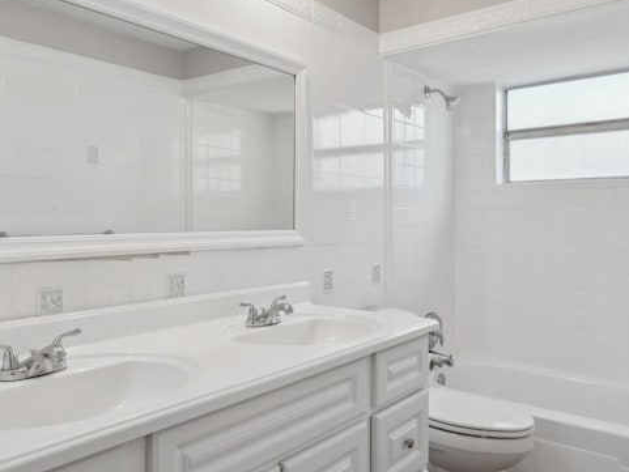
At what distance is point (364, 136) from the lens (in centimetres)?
248

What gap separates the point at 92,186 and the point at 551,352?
8.77ft

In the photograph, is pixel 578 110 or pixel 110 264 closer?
pixel 110 264

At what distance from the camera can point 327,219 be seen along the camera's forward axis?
2.26 m

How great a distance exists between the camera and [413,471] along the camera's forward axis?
1626 millimetres

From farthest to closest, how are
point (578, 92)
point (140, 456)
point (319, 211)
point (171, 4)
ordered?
point (578, 92)
point (319, 211)
point (171, 4)
point (140, 456)

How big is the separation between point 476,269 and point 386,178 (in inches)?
41.3

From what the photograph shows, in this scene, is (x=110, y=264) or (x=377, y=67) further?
(x=377, y=67)

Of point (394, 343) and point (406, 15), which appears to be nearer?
point (394, 343)

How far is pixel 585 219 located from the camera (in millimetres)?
2870

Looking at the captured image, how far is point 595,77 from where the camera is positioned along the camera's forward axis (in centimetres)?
292

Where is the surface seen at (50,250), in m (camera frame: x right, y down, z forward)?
(-0.67, 0.04, 1.31)

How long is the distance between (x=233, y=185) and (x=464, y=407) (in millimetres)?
1358

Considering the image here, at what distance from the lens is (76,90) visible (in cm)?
140

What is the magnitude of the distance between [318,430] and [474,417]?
1.08 metres

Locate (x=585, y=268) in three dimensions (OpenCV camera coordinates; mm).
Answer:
(1539, 186, 2877)

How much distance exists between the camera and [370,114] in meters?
2.53

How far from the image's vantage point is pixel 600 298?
2827 millimetres

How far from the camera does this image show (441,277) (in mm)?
3183

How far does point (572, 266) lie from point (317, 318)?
1856 millimetres

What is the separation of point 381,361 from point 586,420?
128 centimetres

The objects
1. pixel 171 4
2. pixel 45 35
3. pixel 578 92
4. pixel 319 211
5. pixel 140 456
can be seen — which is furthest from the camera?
pixel 578 92

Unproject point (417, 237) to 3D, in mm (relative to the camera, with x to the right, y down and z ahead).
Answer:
(596, 7, 2935)
